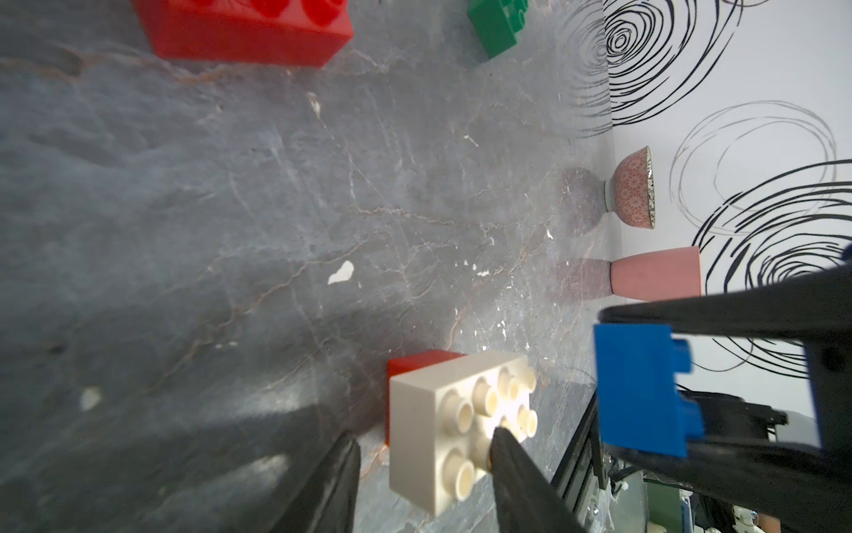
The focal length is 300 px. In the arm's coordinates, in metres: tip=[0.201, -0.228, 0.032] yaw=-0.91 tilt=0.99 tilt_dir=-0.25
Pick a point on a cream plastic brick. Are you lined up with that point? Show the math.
Cream plastic brick: at (439, 414)
Where the gripper would land, going straight down: (422, 438)
Gap right in the image ≈ -0.008 m (measured in the arm's xy plane; from this camera angle, the point appears right of the landing spot)
Gap up in the image ≈ 0.013 m
Image right, in the arm's axes = (cos(yaw), sin(yaw)) = (cos(-0.91), sin(-0.91)) = (0.614, -0.790)
Image up, in the arm's axes = (-sin(yaw), cos(yaw)) = (0.790, 0.614)
Move = gap right · image right + gap up · image up = -0.008 · (0.614, -0.790) + 0.013 · (0.790, 0.614) = (0.005, 0.014) m
Goal = tip + move = (0.201, -0.228) + (0.005, 0.014) = (0.206, -0.214) m
Distance to move = √(0.005² + 0.014²) = 0.015 m
Lined up (within 0.02 m)? 0.015 < 0.02, so yes
